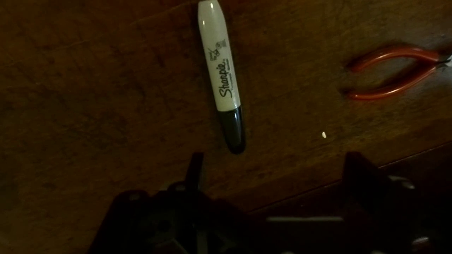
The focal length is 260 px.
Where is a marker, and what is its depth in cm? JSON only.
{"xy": [221, 67], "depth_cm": 20.1}
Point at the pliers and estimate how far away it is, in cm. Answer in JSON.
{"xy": [399, 53], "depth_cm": 22.5}
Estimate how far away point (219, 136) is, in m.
0.255
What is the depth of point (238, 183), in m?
0.294
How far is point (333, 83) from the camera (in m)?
0.240
